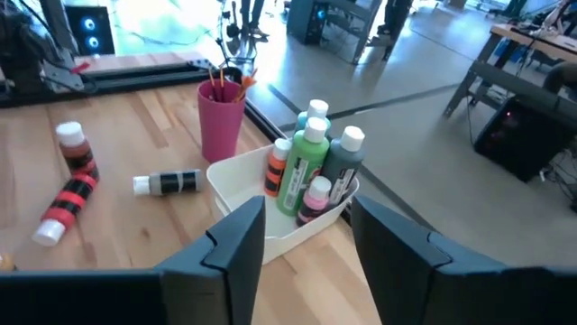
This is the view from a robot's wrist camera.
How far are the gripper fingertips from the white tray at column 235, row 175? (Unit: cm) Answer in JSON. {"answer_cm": 35.1}
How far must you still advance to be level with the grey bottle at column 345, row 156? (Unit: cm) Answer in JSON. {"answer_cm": 26.3}
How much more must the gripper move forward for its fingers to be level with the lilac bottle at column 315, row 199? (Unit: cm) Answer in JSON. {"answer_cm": 25.4}
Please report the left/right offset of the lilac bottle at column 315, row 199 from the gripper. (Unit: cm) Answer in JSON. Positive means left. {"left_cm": -2.8}
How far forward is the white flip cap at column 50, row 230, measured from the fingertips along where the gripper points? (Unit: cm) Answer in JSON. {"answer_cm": 19.9}
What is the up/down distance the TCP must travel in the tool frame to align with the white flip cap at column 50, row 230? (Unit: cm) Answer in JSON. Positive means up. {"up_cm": -14.6}
